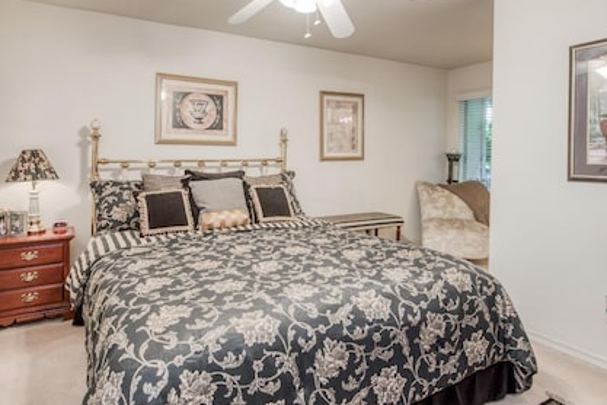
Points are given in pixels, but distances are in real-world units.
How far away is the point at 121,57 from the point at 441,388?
131 inches

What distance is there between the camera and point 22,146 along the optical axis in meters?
3.00

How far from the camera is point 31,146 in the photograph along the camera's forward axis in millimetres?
3030

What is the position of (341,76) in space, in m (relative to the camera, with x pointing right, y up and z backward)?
(0.43, 1.49, -4.70)

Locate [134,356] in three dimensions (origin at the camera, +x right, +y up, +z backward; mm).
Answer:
(-543, -484, -1308)

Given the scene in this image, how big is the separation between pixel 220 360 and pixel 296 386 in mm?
330

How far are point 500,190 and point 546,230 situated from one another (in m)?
0.40

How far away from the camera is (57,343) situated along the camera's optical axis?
267 cm

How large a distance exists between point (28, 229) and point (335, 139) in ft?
10.4

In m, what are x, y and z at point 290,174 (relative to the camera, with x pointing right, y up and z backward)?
(-0.15, 0.30, -4.10)

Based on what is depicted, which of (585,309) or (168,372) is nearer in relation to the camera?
(168,372)

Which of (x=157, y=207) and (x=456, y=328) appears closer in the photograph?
(x=456, y=328)

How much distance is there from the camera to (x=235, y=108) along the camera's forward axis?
3935 mm

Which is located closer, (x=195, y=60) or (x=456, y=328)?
(x=456, y=328)

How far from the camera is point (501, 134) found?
310 centimetres

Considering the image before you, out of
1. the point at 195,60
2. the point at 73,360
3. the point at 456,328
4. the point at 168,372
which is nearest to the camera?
the point at 168,372

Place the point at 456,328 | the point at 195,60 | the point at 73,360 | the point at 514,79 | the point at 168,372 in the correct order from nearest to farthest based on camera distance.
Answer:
the point at 168,372 < the point at 456,328 < the point at 73,360 < the point at 514,79 < the point at 195,60

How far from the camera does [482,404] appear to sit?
7.39 feet

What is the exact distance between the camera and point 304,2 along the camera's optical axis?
205cm

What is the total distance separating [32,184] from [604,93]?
396 centimetres

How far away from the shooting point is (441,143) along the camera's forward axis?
569 centimetres

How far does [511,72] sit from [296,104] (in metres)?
2.10

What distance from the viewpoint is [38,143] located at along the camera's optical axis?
3.06m
